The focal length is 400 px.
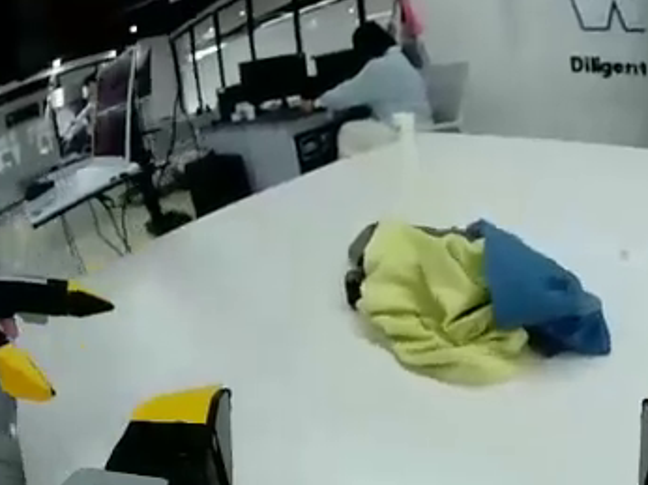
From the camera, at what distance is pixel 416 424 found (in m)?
0.250

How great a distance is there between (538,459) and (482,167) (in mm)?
665

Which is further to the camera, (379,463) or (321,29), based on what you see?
(321,29)

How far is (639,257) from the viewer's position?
34.5 cm

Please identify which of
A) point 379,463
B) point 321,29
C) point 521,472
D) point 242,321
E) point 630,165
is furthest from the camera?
point 321,29

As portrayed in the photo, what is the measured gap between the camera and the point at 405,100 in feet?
6.954

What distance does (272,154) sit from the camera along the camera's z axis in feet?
8.104

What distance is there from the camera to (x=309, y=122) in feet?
7.642

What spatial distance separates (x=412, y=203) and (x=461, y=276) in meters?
0.343

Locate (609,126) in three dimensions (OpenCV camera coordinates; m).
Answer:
(1.765, -0.739, 1.949)

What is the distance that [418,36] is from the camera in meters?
2.439

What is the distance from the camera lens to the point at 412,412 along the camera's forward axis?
0.260 metres

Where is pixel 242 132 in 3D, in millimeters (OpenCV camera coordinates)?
(-579, -729, 2602)

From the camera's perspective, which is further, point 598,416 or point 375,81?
point 375,81

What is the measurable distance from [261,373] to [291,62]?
3.008 m

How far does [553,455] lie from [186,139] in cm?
598.1

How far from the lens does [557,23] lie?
1.929m

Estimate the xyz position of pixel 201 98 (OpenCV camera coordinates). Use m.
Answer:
(-2.193, -2.347, 6.237)

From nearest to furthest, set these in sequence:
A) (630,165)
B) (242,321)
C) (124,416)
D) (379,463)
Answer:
(379,463) < (124,416) < (242,321) < (630,165)

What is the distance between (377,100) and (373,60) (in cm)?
23.0

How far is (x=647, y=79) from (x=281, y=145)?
7.583 feet

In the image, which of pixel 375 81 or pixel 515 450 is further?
pixel 375 81

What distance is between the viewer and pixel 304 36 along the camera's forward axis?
427.1cm
